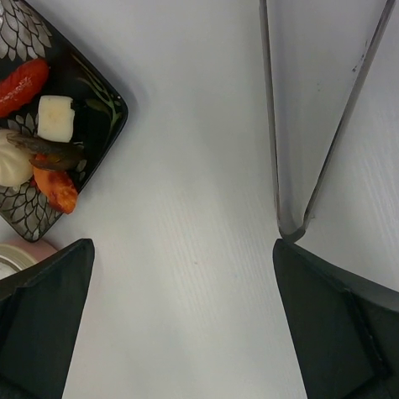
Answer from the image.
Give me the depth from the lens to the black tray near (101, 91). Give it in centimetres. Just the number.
29.8
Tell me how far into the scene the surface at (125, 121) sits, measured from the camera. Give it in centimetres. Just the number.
28.8
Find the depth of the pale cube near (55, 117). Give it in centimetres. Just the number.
30.1
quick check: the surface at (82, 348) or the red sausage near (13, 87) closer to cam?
red sausage near (13, 87)
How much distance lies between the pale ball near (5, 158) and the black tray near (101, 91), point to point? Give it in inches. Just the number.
4.6
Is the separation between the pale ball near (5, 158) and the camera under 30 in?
Yep.
